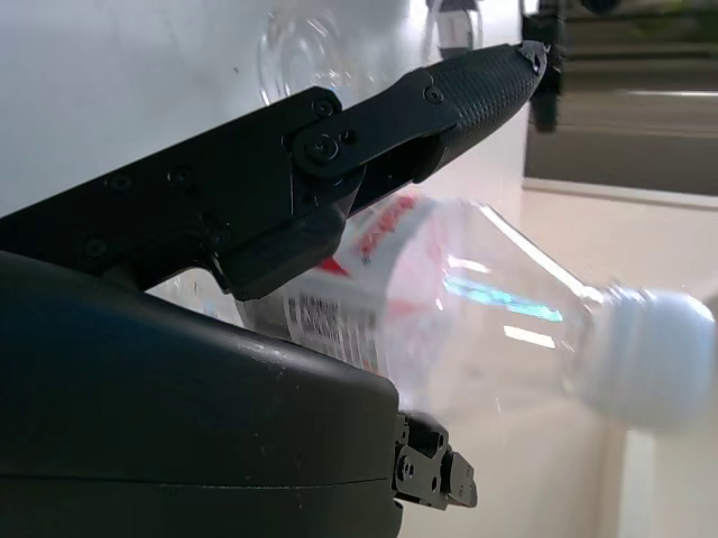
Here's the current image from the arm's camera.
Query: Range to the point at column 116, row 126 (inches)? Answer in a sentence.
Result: The point at column 116, row 126 is at a depth of 6 in.
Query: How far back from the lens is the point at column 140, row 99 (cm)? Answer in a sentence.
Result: From the lens, the point at column 140, row 99 is about 15 cm away.
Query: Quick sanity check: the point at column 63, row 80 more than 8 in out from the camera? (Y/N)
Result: N
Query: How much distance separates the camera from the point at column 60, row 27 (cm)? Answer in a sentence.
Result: Measured from the camera, the point at column 60, row 27 is 13 cm away.
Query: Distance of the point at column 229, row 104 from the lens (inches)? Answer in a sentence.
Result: Along the camera's viewing axis, the point at column 229, row 104 is 7 in out.
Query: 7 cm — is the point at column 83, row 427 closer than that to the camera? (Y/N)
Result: Y
